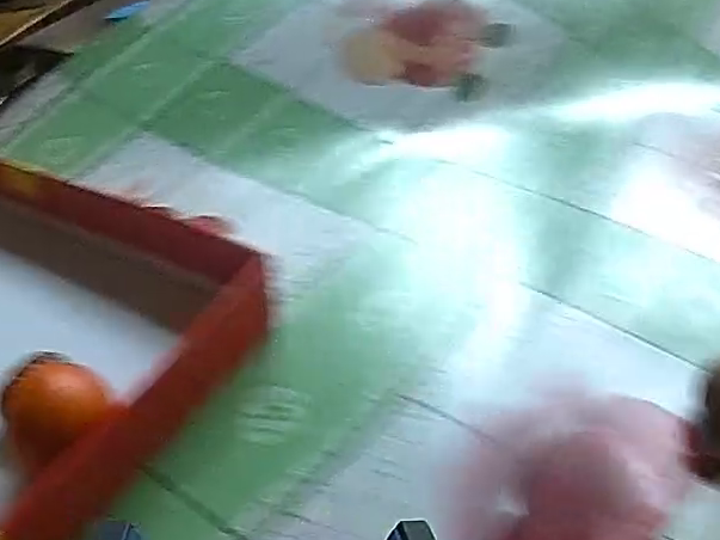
The width across the small orange located at column 56, row 402 works out to 2.9 centimetres.
The camera is separated from the small orange located at column 56, row 402 by 19.6 centimetres.
